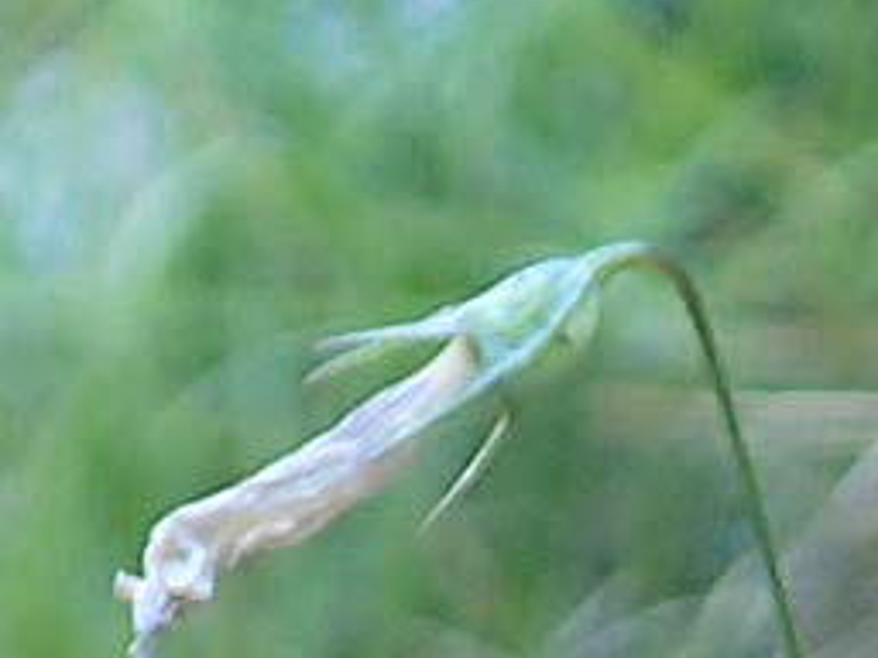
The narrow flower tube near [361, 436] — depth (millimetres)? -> 202 millimetres.
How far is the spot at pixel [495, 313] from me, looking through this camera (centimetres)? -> 20.4 centimetres.
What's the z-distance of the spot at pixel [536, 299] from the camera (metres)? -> 0.204 metres.
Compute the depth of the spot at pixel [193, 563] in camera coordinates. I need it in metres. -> 0.206 metres.
